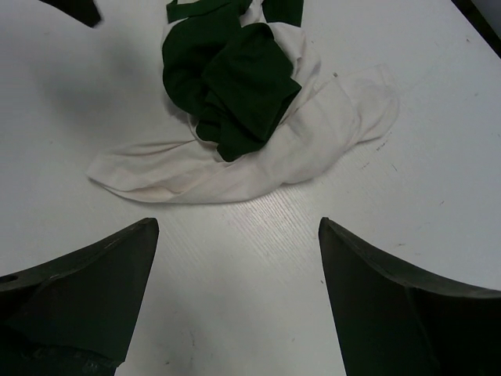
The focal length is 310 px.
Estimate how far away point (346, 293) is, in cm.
11.0
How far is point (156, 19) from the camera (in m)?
0.400
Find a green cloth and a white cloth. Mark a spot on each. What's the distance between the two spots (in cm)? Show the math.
Green cloth: at (286, 13), depth: about 40.2 cm
White cloth: at (354, 109), depth: about 37.4 cm
Offset in the image plane: about 15.6 cm
Depth offset = 40.2 - 37.4 = 2.8 cm
Straight-line distance = sqrt(offset in the image plane^2 + depth offset^2) = sqrt(15.6^2 + 2.8^2) = 15.8 cm
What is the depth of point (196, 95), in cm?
34.0
